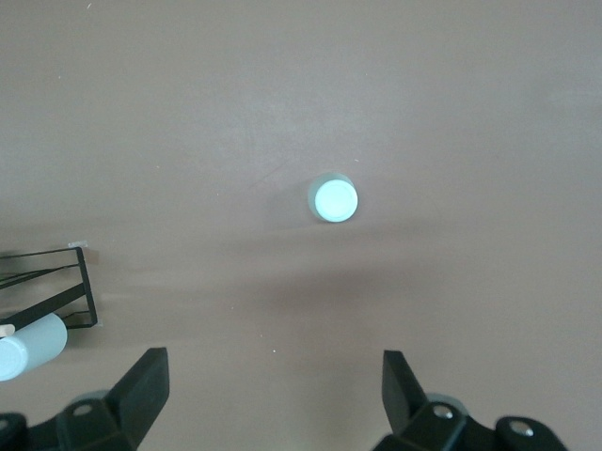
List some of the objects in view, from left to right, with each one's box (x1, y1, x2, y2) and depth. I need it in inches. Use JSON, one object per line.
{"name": "light blue cylinder", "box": [0, 314, 68, 381], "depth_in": 18.5}
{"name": "black wire rack", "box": [0, 247, 98, 331], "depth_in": 22.5}
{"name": "light blue cylinder", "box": [308, 173, 358, 223], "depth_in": 18.2}

